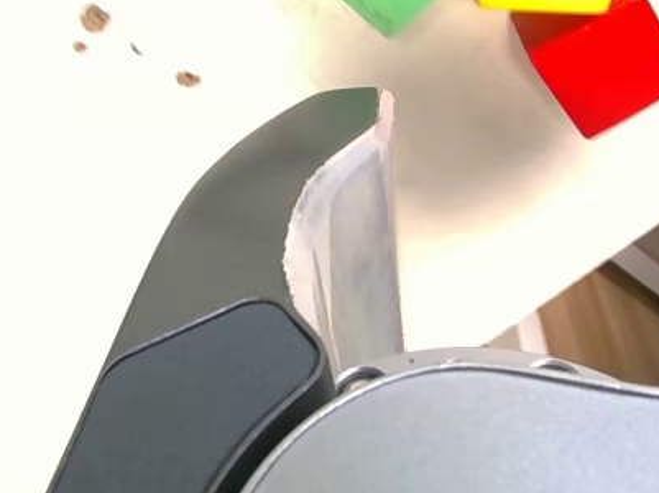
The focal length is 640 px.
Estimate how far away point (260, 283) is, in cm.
7.5
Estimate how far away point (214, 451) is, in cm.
6.0
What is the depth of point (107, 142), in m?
0.272
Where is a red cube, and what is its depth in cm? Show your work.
Location: (612, 63)
Opposite edges: (543, 80), (657, 17)
Span in pixels = sqrt((657 - 543)**2 + (80 - 17)**2) = 130 px
Actual span ~ 4.0 cm
Distance from the camera = focal length * actual span / span in pixels = 640 * 4.0 / 130 = 19.7 cm
